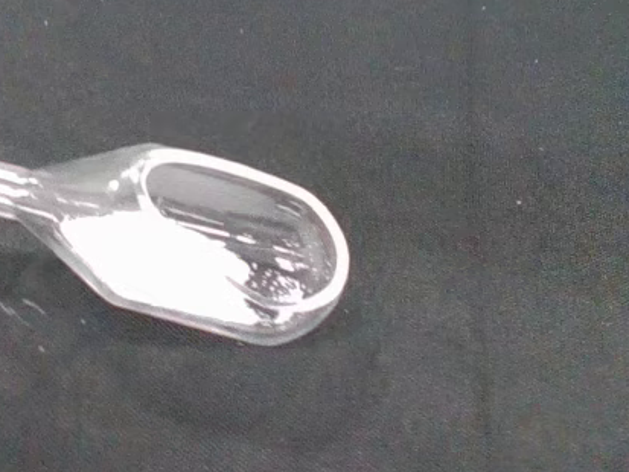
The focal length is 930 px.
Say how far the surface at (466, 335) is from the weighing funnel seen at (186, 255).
6.4cm
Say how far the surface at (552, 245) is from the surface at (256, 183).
7.7cm
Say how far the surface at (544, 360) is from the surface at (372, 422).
4.2cm
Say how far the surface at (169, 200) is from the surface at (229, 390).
4.1cm
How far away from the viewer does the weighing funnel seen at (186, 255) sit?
19.3cm
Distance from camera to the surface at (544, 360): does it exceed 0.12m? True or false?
true
